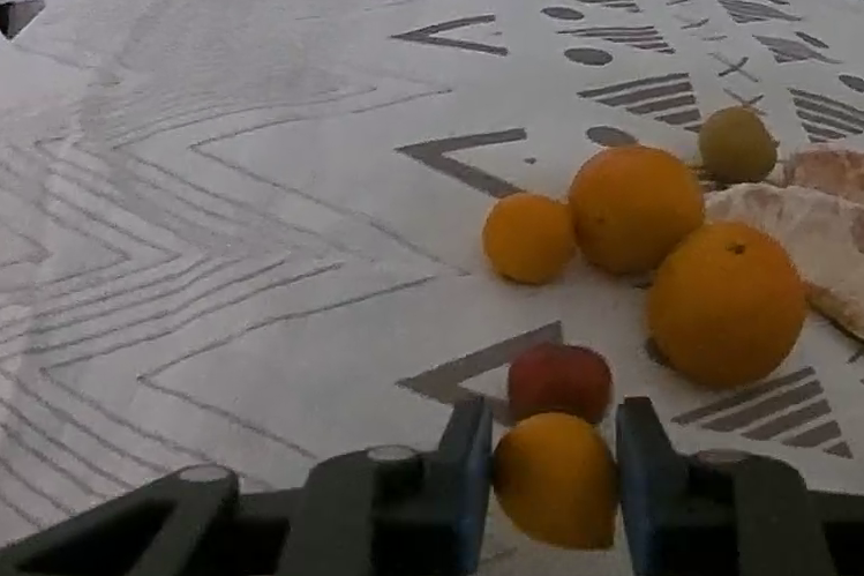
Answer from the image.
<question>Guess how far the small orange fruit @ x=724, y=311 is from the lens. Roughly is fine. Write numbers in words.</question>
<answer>twenty centimetres</answer>
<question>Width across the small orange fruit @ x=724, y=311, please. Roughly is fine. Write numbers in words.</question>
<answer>four centimetres</answer>
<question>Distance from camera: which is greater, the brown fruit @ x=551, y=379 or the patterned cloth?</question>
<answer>the patterned cloth</answer>
